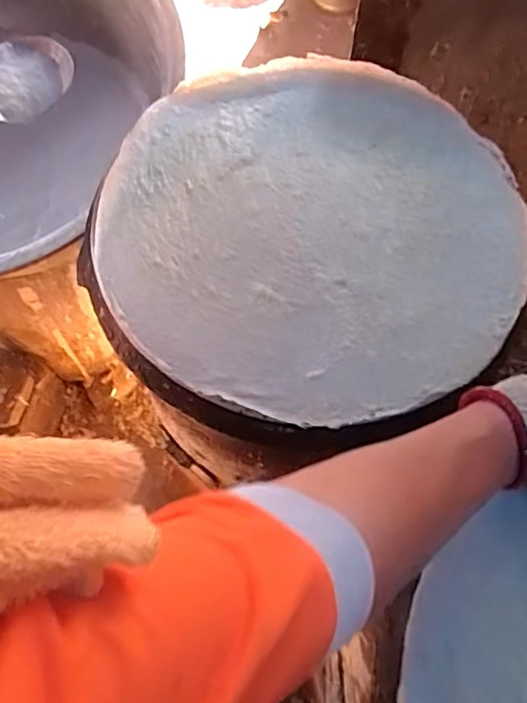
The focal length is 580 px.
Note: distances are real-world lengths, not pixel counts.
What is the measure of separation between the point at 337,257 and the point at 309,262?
24 mm

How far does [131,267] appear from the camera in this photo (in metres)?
0.476

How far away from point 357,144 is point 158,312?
235mm

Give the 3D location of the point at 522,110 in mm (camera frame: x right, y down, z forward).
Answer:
(394, -380, 920)

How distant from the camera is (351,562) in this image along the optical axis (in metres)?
0.253

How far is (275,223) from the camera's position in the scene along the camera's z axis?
1.634 ft

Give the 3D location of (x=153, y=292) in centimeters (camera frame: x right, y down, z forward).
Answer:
(-9.4, -5.2, 47.0)

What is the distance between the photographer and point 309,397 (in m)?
0.445

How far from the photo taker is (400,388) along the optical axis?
44.7 cm

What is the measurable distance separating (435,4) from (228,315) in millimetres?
627

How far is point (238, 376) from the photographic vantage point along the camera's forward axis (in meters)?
0.448

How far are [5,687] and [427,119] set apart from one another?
1.685 ft

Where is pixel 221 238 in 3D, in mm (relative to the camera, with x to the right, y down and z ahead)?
(-39, -100, 490)

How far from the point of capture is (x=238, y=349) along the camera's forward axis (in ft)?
1.494

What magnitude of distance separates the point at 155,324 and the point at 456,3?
0.682 m

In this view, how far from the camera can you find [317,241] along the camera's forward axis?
19.25 inches

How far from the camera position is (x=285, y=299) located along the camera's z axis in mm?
471
